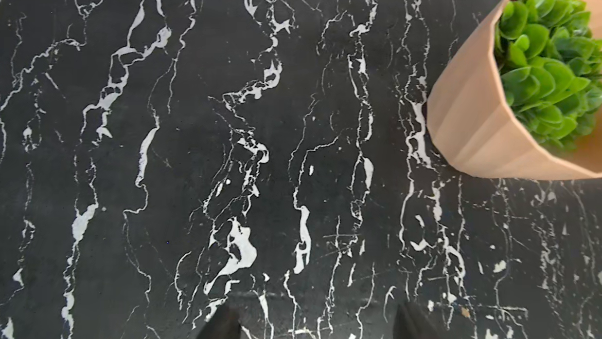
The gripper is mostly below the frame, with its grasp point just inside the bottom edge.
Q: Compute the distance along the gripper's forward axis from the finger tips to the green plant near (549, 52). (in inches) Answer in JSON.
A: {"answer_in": 5.7}
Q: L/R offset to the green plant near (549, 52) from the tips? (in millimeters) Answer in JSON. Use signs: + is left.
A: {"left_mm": -145}
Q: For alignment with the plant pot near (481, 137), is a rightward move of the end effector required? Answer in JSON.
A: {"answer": true}
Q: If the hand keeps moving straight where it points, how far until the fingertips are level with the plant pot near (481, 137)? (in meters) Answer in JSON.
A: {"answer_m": 0.144}
